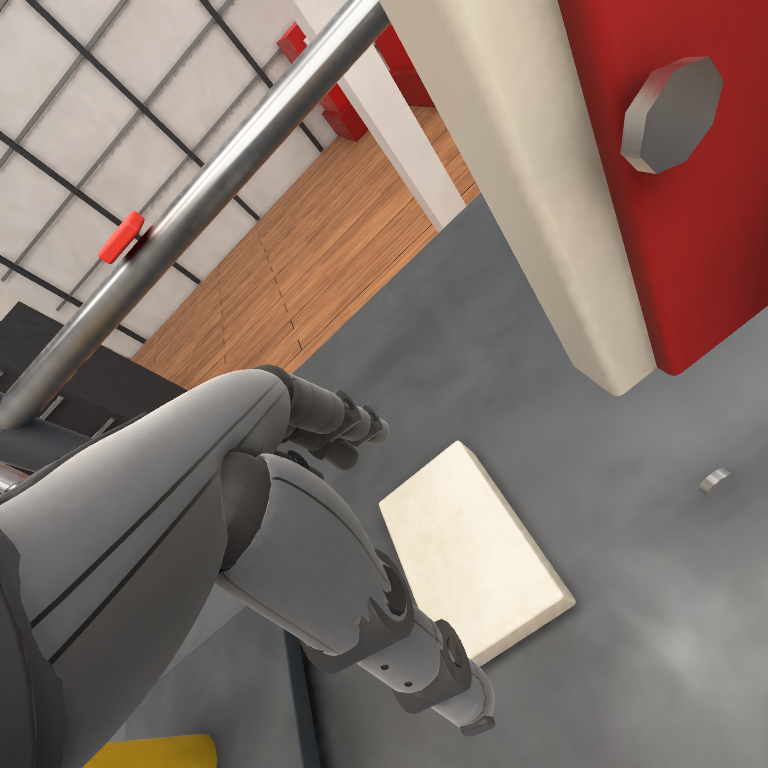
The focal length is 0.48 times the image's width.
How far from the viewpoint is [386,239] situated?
7.560 ft

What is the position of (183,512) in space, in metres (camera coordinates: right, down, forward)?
(-0.033, 0.021, 0.065)

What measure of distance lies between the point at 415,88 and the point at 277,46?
1648 mm

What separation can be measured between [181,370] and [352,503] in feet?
11.57

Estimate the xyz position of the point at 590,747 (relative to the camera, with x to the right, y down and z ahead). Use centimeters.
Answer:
(7.9, 14.0, 15.0)

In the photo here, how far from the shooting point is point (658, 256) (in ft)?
0.23

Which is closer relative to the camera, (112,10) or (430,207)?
(430,207)

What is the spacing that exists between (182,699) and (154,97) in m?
4.68

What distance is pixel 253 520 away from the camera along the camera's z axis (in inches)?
3.12

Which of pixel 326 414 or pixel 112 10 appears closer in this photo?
pixel 326 414

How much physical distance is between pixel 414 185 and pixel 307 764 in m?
1.52

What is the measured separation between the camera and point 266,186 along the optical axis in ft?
13.75

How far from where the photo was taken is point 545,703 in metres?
0.16

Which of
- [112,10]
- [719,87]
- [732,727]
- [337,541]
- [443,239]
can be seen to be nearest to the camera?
[719,87]

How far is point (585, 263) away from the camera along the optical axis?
0.238 feet

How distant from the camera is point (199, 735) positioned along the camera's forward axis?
0.23 m

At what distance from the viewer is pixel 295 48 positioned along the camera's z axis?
316.1 centimetres

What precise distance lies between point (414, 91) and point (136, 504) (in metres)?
3.69

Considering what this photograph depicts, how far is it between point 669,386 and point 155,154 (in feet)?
15.61

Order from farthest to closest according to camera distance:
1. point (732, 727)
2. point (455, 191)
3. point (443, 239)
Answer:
1. point (455, 191)
2. point (443, 239)
3. point (732, 727)

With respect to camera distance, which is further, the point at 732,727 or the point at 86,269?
the point at 86,269

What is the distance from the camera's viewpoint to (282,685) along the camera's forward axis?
0.22 m

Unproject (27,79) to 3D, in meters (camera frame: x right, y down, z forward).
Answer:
(-2.904, -2.480, 3.173)
